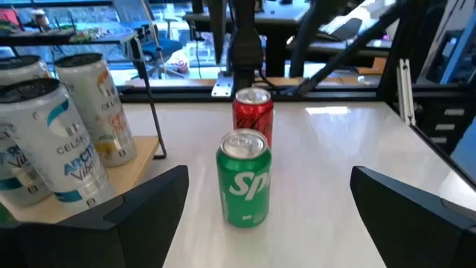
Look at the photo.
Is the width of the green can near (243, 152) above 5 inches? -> nope
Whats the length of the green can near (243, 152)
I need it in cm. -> 12.6 centimeters.
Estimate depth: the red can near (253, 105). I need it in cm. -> 35.7 centimeters from the camera.
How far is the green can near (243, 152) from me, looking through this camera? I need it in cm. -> Approximately 25.9 centimeters.
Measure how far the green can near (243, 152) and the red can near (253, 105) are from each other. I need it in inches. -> Roughly 4.6 inches in a straight line.
